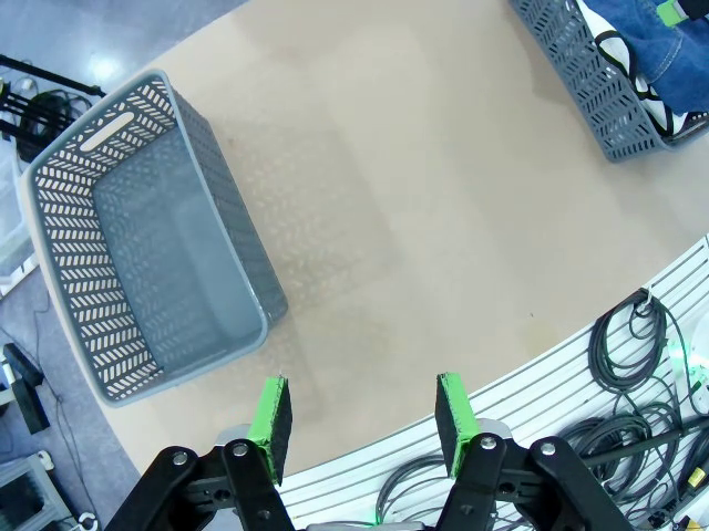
The surface at (x=154, y=441) and the surface at (x=120, y=131): which is further from the camera? surface at (x=154, y=441)
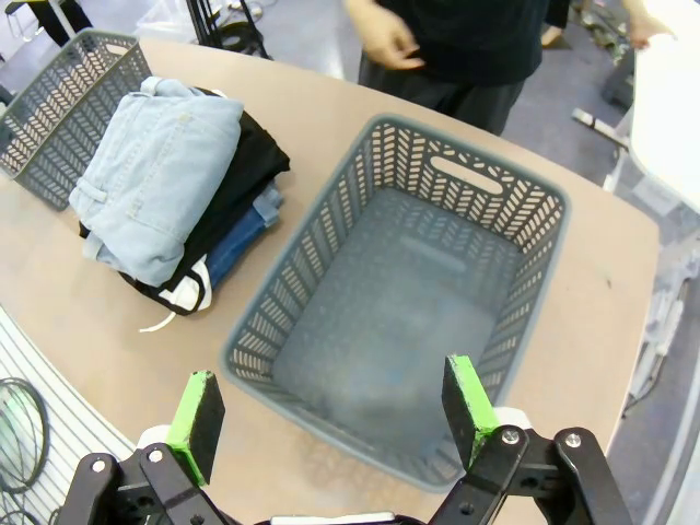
The surface at (x=330, y=125) and the surface at (x=179, y=178): which is further from the camera? surface at (x=330, y=125)
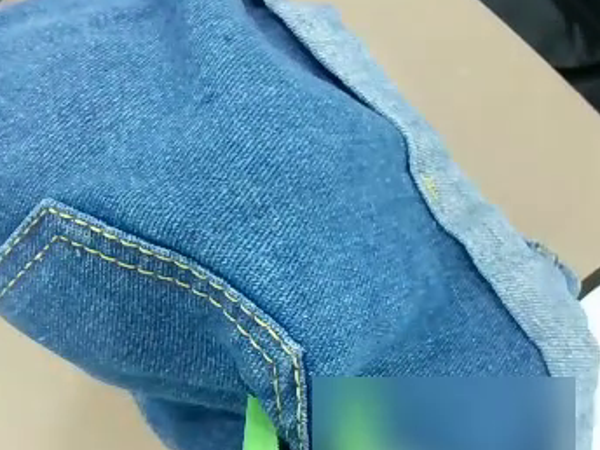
The surface at (x=431, y=422) and the surface at (x=6, y=299): which is further from the camera? surface at (x=6, y=299)
